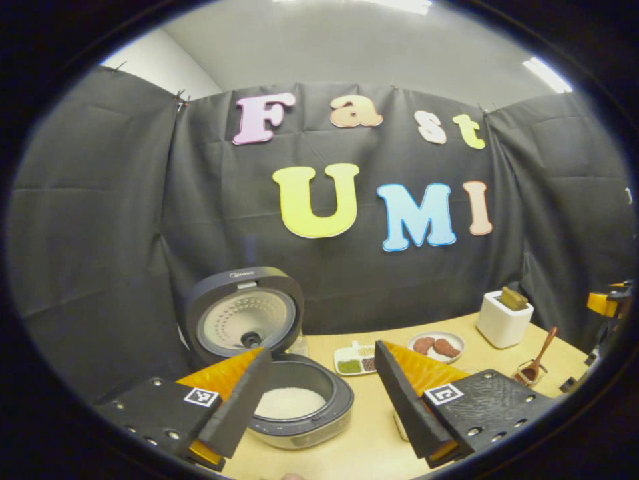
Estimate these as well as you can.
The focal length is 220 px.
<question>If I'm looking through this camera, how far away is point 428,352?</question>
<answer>approx. 58.0 cm</answer>
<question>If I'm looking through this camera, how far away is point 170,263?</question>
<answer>approx. 74.9 cm</answer>
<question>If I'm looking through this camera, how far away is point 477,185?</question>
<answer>approx. 80.6 cm</answer>
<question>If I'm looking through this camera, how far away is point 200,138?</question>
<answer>approx. 76.0 cm</answer>
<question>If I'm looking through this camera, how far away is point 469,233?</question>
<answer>approx. 84.3 cm</answer>
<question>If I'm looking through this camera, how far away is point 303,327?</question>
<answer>approx. 80.5 cm</answer>
